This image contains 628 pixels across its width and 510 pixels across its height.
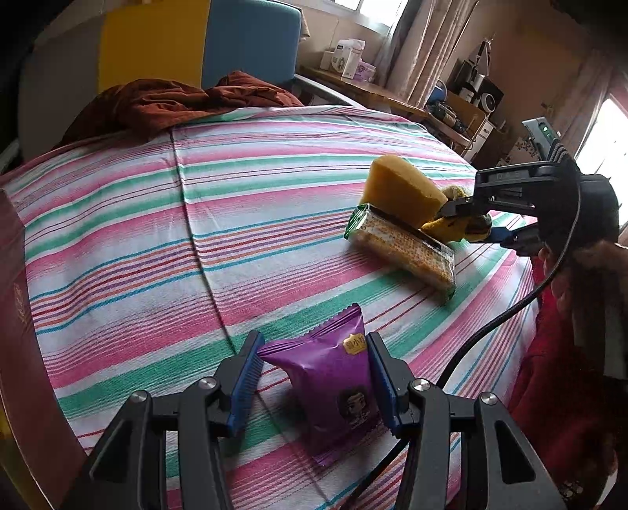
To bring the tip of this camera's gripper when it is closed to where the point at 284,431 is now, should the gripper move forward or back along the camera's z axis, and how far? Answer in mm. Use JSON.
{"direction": "back", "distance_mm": 32}

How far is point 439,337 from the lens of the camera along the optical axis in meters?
0.159

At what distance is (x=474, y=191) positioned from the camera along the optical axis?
161mm

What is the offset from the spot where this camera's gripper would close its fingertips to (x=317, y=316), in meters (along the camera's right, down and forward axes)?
(0.003, -0.010, 0.014)

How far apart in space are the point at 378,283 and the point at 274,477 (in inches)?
5.68

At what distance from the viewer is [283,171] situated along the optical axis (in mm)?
235

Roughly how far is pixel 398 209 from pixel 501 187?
9.7 cm

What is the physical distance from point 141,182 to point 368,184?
217 mm

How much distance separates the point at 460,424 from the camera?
0.061 metres

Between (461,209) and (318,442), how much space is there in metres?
0.222

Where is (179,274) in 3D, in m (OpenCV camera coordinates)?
(-0.082, -0.001, 0.134)

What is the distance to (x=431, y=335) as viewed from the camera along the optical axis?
15.8 cm

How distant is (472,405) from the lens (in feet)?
0.213

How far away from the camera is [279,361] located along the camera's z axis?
97 millimetres

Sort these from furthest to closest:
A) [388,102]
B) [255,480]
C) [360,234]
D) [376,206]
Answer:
[388,102] > [376,206] > [360,234] > [255,480]

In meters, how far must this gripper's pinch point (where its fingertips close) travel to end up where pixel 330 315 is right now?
0.023

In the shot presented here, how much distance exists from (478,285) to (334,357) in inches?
8.09

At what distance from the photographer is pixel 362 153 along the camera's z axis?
324 millimetres

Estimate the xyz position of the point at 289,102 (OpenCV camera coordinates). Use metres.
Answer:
(-0.058, -0.441, 0.495)

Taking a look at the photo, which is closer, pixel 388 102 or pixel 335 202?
pixel 335 202

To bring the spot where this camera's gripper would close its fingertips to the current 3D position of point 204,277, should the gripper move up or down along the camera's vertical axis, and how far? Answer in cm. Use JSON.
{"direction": "up", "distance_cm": 3.4}

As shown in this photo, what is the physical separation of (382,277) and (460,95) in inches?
94.16

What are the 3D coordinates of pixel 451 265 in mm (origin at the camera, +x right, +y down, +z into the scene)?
(122, -10, 187)

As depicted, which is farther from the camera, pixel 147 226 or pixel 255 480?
pixel 147 226

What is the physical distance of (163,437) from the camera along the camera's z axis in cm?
6.0

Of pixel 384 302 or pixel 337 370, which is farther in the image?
pixel 384 302

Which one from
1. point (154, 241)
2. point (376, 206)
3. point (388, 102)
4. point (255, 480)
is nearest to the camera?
point (255, 480)
